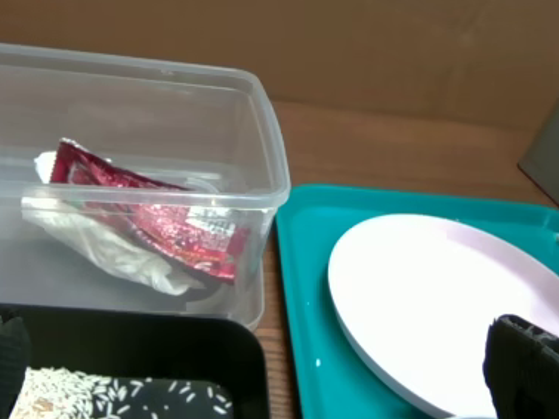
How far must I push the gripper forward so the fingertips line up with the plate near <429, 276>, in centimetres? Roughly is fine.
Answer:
around 22 cm
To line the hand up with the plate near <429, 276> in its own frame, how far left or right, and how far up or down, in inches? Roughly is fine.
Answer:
right: 5 in; down: 6 in
